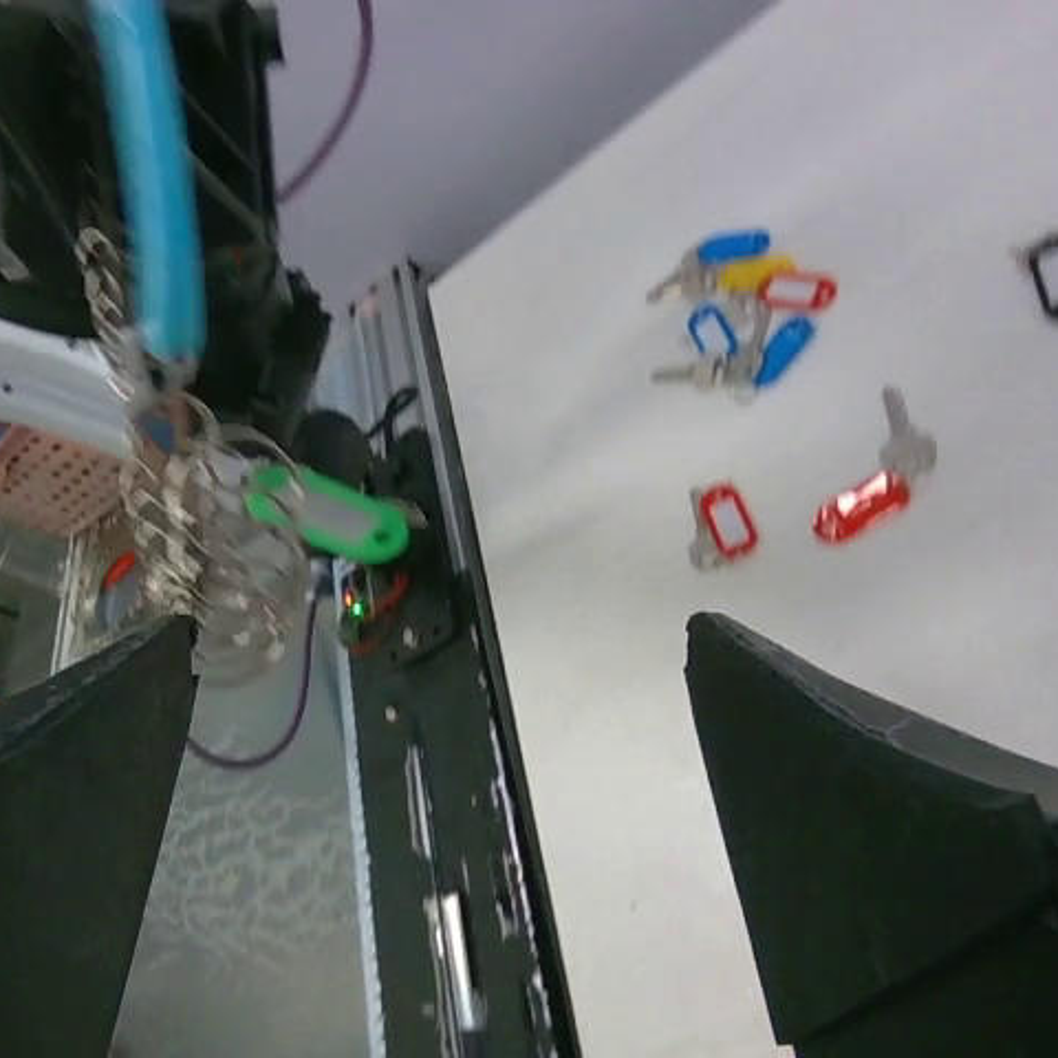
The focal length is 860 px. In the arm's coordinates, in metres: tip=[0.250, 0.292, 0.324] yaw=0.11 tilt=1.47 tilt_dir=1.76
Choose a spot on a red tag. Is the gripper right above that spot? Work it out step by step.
Red tag: at (724, 508)
Going straight down, the gripper lands at: (916, 878)
Error right in the picture ≈ -0.048 m
Error up in the picture ≈ 0.202 m
Picture right, in the arm's axes = (cos(yaw), sin(yaw)) = (cos(0.11), sin(0.11)) = (0.994, 0.110)
Picture up, in the arm's axes = (-sin(yaw), cos(yaw)) = (-0.110, 0.994)
Move = error right × picture right + error up × picture up = -0.048 × (0.994, 0.110) + 0.202 × (-0.110, 0.994) = (-0.070, 0.196) m
Target = tip + move = (0.250, 0.292) + (-0.070, 0.196) = (0.180, 0.488) m
Distance to move = √((-0.070)² + 0.196²) = 0.208 m
Lined up (within 0.02 m)? 0.208 ≥ 0.02, so no
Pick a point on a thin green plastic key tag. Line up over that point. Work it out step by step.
Thin green plastic key tag: at (355, 527)
Going straight down, the gripper lands at: (916, 878)
Error right in the picture ≈ -0.254 m
Error up in the picture ≈ 0.228 m
Picture right, in the arm's axes = (cos(yaw), sin(yaw)) = (cos(0.11), sin(0.11)) = (0.994, 0.110)
Picture up, in the arm's axes = (-sin(yaw), cos(yaw)) = (-0.110, 0.994)
Move = error right × picture right + error up × picture up = -0.254 × (0.994, 0.110) + 0.228 × (-0.110, 0.994) = (-0.278, 0.199) m
Target = tip + move = (0.250, 0.292) + (-0.278, 0.199) = (-0.028, 0.491) m
Distance to move = √((-0.278)² + 0.199²) = 0.342 m
Lined up before moving (within 0.02 m)? 0.342 ≥ 0.02, so no
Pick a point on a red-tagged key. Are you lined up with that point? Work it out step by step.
Red-tagged key: at (792, 292)
Going straight down, the gripper lands at: (916, 878)
Error right in the picture ≈ 0.020 m (as if seen from straight overhead; perspective puts the point's pixel left of the landing spot)
Error up in the picture ≈ 0.326 m
Picture right, in the arm's axes = (cos(yaw), sin(yaw)) = (cos(0.11), sin(0.11)) = (0.994, 0.110)
Picture up, in the arm's axes = (-sin(yaw), cos(yaw)) = (-0.110, 0.994)
Move = error right × picture right + error up × picture up = 0.020 × (0.994, 0.110) + 0.326 × (-0.110, 0.994) = (-0.016, 0.326) m
Target = tip + move = (0.250, 0.292) + (-0.016, 0.326) = (0.234, 0.618) m
Distance to move = √((-0.016)² + 0.326²) = 0.326 m
Lined up (within 0.02 m)? 0.326 ≥ 0.02, so no
